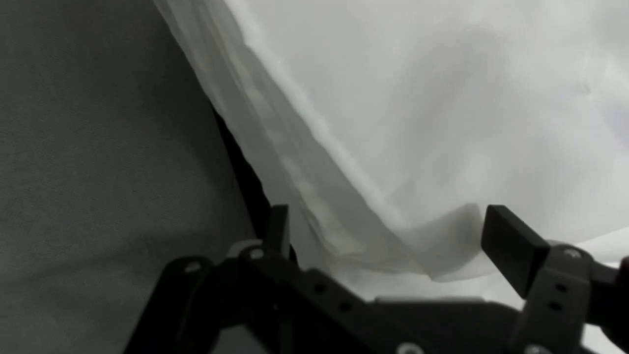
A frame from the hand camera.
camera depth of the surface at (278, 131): 15.8 centimetres
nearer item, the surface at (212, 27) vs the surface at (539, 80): The surface at (212, 27)
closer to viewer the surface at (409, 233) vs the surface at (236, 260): The surface at (236, 260)
